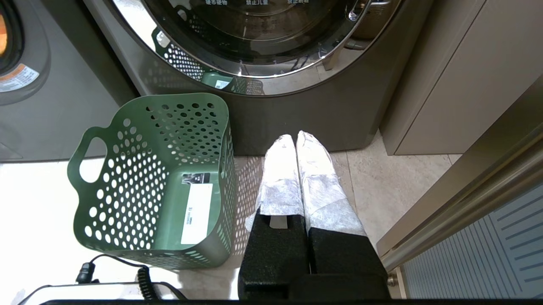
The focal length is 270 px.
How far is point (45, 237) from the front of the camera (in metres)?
0.81

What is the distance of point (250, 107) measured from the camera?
725 millimetres

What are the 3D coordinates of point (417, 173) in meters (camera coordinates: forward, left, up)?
(0.862, -0.456, -0.065)

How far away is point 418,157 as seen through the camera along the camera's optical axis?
892mm

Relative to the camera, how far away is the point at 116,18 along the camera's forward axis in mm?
526

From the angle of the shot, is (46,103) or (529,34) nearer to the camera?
(529,34)

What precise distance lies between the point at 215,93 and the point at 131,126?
23.2 cm

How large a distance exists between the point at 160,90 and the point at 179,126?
108 millimetres

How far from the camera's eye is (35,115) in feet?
2.49

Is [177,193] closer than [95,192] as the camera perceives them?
No

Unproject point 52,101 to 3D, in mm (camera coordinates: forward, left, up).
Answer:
(725, 590, 137)

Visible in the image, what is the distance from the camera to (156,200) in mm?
802

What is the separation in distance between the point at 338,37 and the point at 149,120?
0.51 meters

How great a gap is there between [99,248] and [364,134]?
73.6 centimetres

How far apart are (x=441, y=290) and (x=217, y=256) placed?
45.7 cm

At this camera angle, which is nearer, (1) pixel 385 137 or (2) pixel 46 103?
(2) pixel 46 103

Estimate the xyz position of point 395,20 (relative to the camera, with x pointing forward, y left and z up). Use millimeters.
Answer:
(521, -233, 254)

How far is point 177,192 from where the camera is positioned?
2.824 ft

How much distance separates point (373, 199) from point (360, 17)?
0.52 meters

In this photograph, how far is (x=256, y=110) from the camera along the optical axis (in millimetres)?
734

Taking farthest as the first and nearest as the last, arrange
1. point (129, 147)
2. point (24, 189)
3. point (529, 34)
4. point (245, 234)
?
point (24, 189), point (245, 234), point (129, 147), point (529, 34)

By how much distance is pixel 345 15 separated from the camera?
53.2cm

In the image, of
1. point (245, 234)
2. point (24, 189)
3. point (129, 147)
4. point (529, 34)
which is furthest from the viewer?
point (24, 189)
